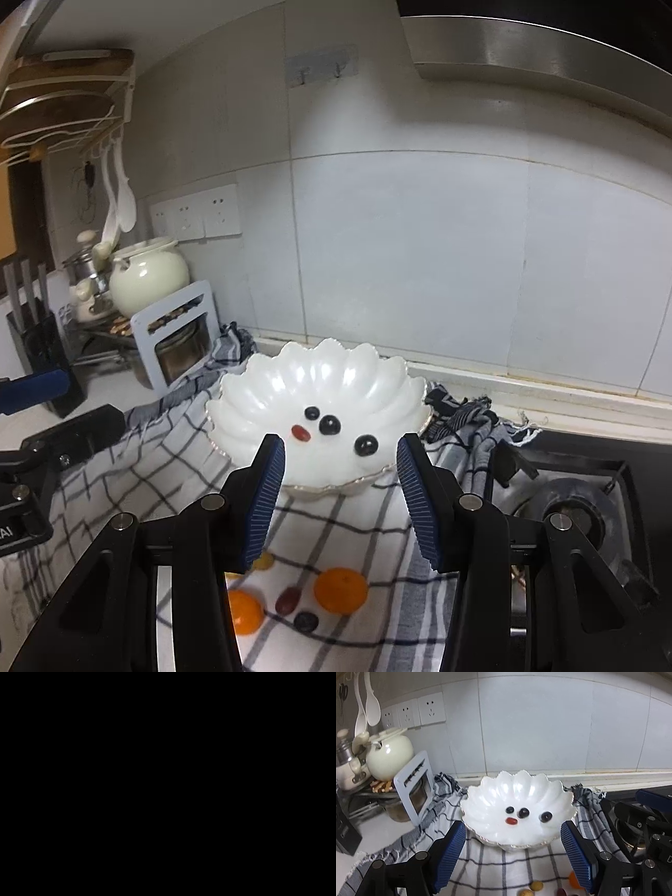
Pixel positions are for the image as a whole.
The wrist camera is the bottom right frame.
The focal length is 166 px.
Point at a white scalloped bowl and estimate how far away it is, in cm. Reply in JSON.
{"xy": [488, 796], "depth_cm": 47.0}
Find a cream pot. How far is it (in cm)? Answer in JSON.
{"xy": [390, 755], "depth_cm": 33.8}
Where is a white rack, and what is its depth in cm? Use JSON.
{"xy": [414, 785], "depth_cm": 38.3}
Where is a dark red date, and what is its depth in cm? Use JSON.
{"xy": [560, 895], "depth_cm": 23.7}
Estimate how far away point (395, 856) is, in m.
0.299
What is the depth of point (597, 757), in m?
0.511
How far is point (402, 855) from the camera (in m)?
0.312
